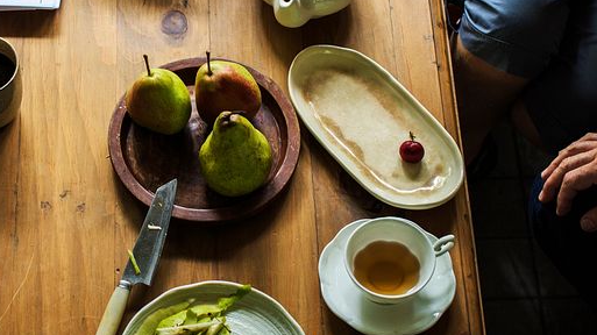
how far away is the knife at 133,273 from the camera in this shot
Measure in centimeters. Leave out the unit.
135.4
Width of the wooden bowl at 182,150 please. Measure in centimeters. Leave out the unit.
20.4
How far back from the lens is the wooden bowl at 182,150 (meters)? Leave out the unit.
1.439
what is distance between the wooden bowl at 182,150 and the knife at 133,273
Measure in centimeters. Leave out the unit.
15.8
